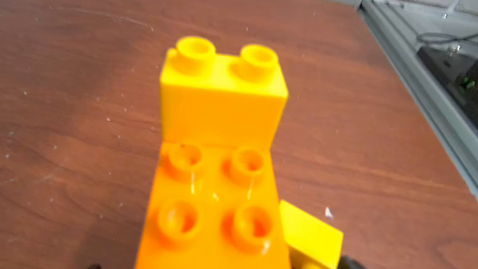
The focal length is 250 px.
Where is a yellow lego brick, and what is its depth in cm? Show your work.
Location: (224, 94)
Edge pixels: (160, 87), (286, 99)
Apparent span = sqrt((286 - 160)**2 + (99 - 87)**2) = 127 px
Actual span ~ 3.7 cm
Distance from the camera = focal length * actual span / apparent span = 250 * 3.7 / 127 = 7.3 cm
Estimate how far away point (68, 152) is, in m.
0.144
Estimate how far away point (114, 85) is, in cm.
18.9
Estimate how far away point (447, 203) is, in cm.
15.8
